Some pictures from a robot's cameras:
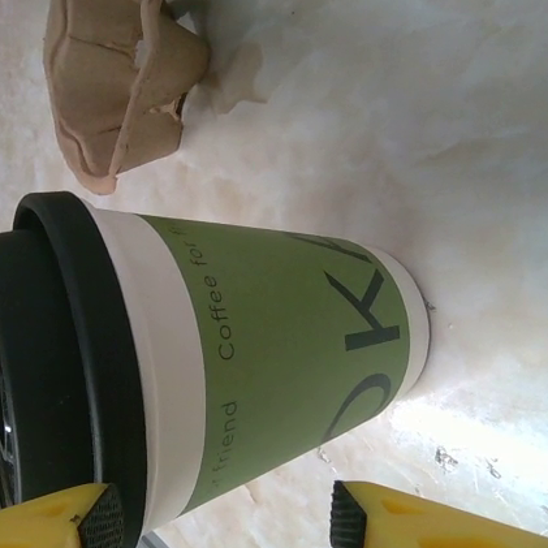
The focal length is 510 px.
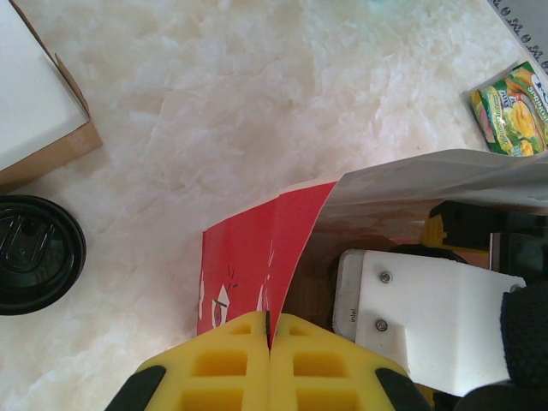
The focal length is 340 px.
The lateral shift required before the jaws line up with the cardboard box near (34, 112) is 18 cm left.
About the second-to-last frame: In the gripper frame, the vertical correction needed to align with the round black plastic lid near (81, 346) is 3 cm up.
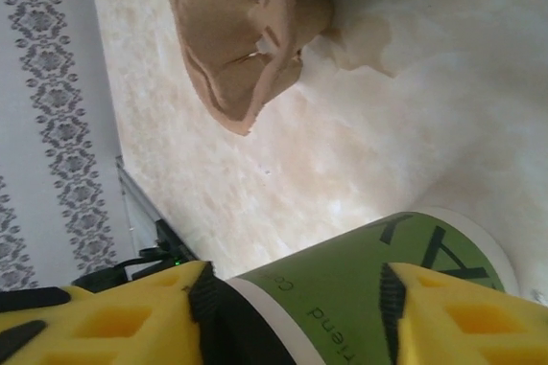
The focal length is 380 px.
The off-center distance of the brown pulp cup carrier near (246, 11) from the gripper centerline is 3 cm left.
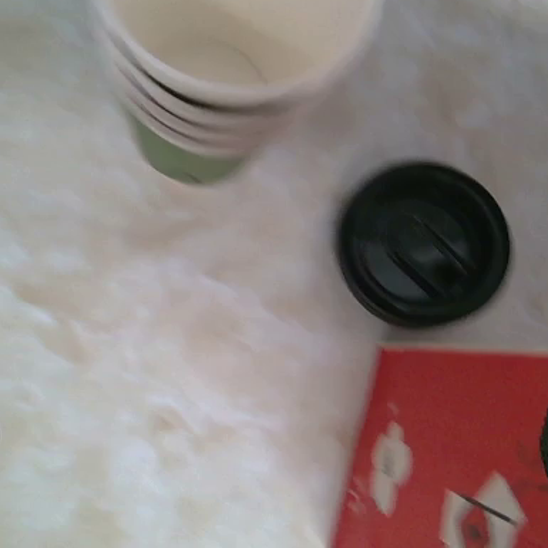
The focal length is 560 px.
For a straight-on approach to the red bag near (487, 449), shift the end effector 8 cm right and 9 cm down.
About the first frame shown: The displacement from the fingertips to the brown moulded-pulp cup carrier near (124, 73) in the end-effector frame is 5 cm left, 7 cm up and 24 cm forward.
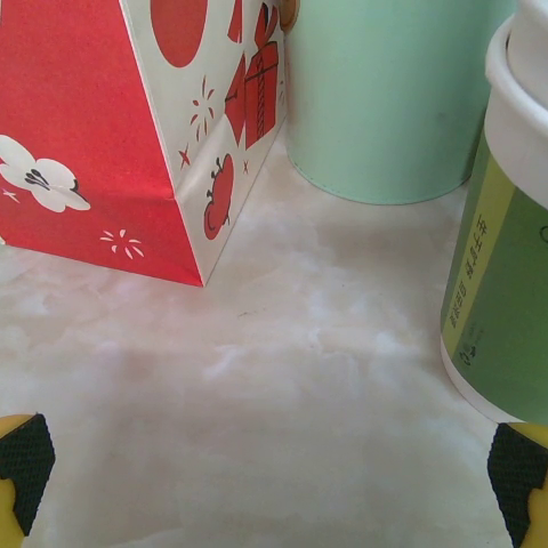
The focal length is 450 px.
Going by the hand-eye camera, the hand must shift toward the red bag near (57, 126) up.
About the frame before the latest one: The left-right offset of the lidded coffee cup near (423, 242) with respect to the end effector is 9 cm right.
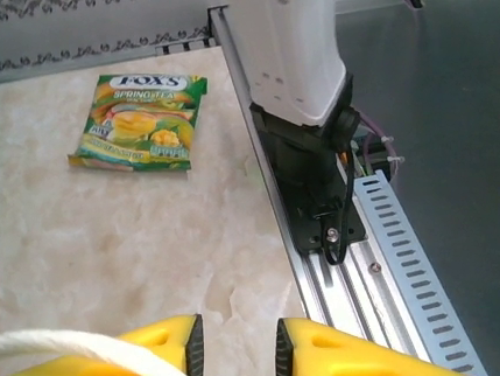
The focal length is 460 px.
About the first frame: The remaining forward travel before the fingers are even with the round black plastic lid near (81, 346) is 1 cm.
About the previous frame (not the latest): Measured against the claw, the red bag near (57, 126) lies left.
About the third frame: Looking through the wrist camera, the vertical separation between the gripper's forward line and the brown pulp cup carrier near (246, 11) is 4 cm up.
